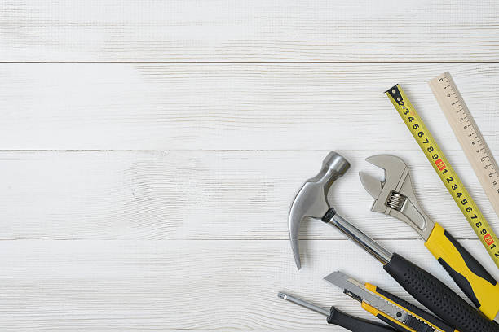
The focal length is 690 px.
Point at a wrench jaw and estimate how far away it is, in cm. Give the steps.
Location: (396, 194)
Edge pixels: (371, 156), (427, 238)
Apparent size = sqrt((427 - 371)^2 + (238 - 156)^2) = 99 px
Real size ≈ 11.2 cm
Distance from the camera = focal length * real size / apparent size = 690 * 11.2 / 99 = 78.1 cm
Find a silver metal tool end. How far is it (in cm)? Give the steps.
Location: (314, 198)
Edge pixels: (294, 260), (337, 154)
Apparent size = sqrt((337 - 294)^2 + (260 - 154)^2) = 114 px
Real size ≈ 12.7 cm
Distance from the camera = focal length * real size / apparent size = 690 * 12.7 / 114 = 76.9 cm
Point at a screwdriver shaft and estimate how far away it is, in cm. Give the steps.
Location: (304, 303)
Edge pixels: (277, 294), (330, 313)
Apparent size = sqrt((330 - 277)^2 + (313 - 294)^2) = 56 px
Real size ≈ 6.4 cm
Distance from the camera = focal length * real size / apparent size = 690 * 6.4 / 56 = 78.9 cm
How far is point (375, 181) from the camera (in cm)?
78.0
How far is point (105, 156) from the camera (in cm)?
79.4
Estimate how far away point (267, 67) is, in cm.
78.9
